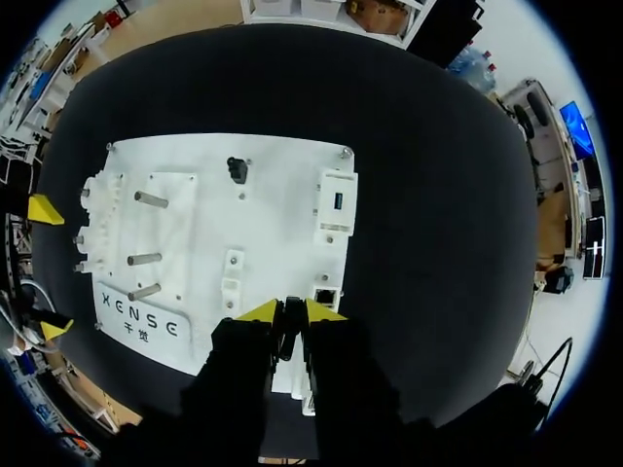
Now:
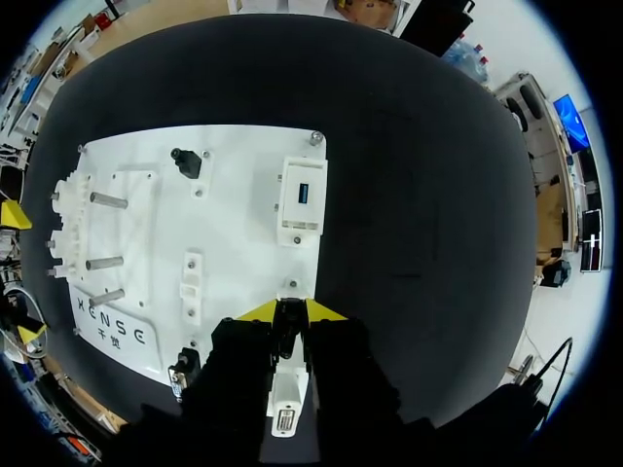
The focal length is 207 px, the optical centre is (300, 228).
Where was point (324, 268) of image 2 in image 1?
[351, 264]
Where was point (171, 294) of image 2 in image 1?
[211, 288]
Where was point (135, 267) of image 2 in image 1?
[174, 262]
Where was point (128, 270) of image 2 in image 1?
[166, 266]
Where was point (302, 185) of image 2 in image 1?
[337, 194]
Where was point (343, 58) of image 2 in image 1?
[366, 76]
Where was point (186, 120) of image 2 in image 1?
[225, 128]
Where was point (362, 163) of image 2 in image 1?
[384, 175]
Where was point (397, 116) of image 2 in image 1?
[413, 132]
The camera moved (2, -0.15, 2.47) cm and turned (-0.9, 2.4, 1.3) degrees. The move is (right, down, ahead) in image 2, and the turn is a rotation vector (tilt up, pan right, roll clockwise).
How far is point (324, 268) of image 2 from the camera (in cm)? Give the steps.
Match in image 1: (351, 264)
Lens distortion: small
Without the rotation = (351, 264) rotated by (0.9, -2.4, -1.3) degrees = (343, 259)
Shift in x = 343 - 324 = 19 px
Pixels from centre = 343 - 300 = 43 px
Depth = (focal length · move right - pixels from centre · move ahead) / shift = (207 · 2 - 43 · 2.47) / 19 = (414 - 106.21) / 19 = 307.79 / 19 = 16.2 cm
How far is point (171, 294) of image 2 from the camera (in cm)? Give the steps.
Match in image 1: (211, 288)
Lens distortion: too large to triangulate
Estimated depth ≈ 13.8 cm
